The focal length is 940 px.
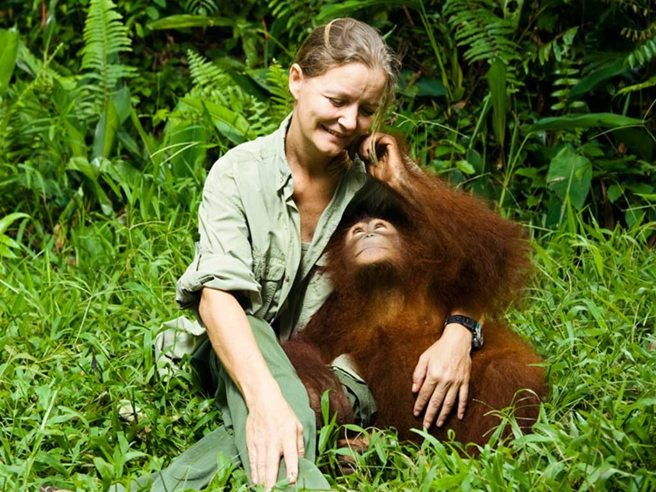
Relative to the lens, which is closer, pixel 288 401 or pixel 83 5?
pixel 288 401

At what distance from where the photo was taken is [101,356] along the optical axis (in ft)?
9.63

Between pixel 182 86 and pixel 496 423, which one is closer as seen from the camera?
pixel 496 423

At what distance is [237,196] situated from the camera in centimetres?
265

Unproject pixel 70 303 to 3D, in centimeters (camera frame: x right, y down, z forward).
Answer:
(-90, 20, 330)

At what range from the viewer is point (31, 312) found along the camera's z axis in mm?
3297

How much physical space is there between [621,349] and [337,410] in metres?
0.86

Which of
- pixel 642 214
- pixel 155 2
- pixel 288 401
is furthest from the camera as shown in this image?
pixel 155 2

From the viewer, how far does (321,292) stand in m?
2.86

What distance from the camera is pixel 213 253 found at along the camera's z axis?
255 cm

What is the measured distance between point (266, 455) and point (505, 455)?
1.89ft

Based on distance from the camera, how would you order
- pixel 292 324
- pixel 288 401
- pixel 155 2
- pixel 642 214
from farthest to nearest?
pixel 155 2, pixel 642 214, pixel 292 324, pixel 288 401

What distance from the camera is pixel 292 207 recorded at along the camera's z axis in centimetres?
270

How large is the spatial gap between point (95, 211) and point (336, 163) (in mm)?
1747

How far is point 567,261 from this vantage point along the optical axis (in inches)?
135

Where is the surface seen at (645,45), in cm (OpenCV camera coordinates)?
(126, -80, 374)

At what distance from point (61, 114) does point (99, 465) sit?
232 centimetres

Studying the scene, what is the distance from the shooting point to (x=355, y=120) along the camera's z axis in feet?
8.17

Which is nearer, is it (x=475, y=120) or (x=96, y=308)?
(x=96, y=308)

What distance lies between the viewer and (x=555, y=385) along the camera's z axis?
2.69 m

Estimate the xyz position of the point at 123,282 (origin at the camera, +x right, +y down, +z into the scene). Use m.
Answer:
(-0.78, 0.14, 3.58)

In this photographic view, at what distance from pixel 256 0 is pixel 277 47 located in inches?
10.0

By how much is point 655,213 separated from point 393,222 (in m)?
1.53
